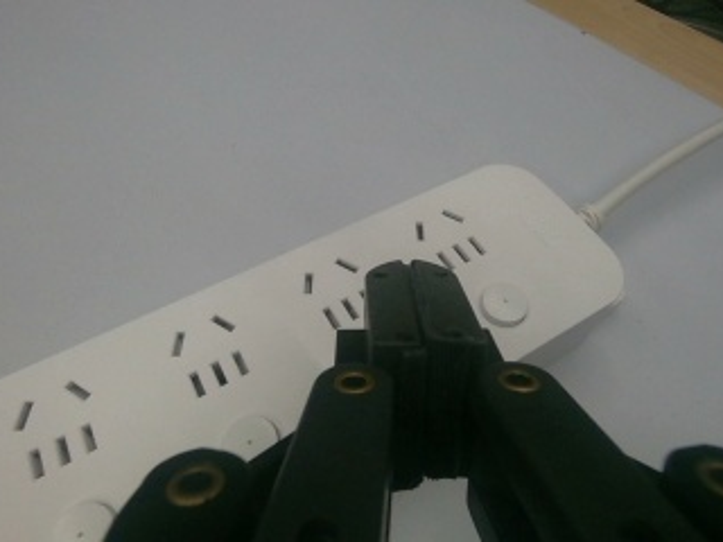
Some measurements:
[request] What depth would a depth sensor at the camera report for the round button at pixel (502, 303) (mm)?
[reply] Close to 149 millimetres.
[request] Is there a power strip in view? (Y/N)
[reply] Y.
